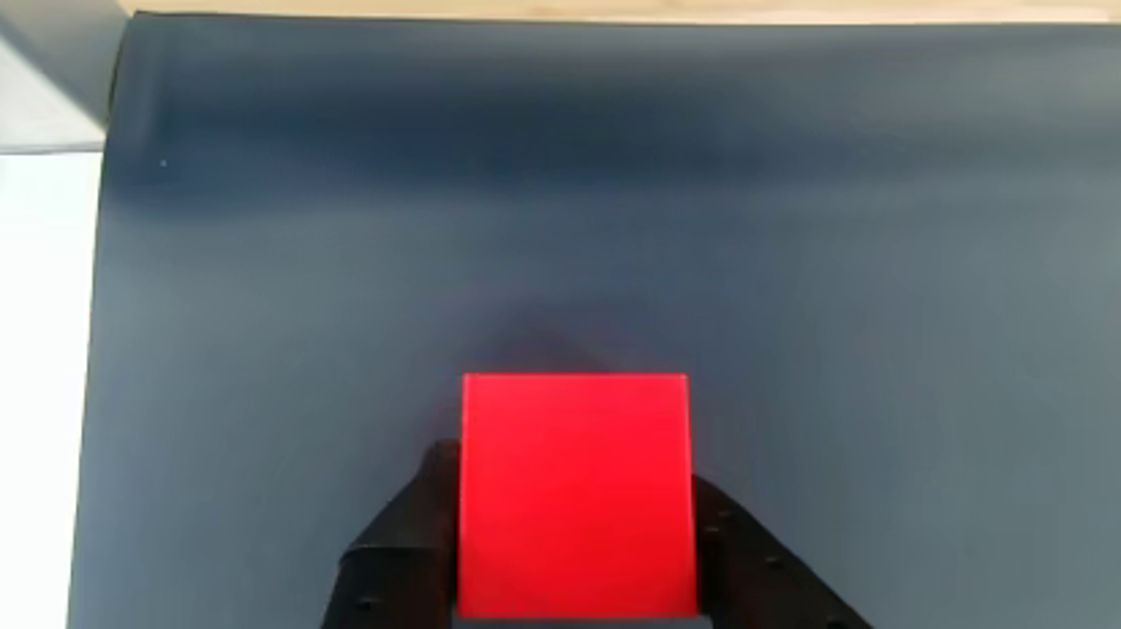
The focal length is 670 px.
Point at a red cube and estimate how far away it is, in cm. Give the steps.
Position in the image: (575, 491)
Endpoints: (578, 374), (578, 619)
Size in the image = 619 - 374 = 245 px
Physical size: about 3.6 cm
Distance from the camera = focal length * physical size / size in the image = 670 * 3.6 / 245 = 9.8 cm
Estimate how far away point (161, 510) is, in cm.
11.2
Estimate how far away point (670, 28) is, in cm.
14.8
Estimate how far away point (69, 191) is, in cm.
12.6
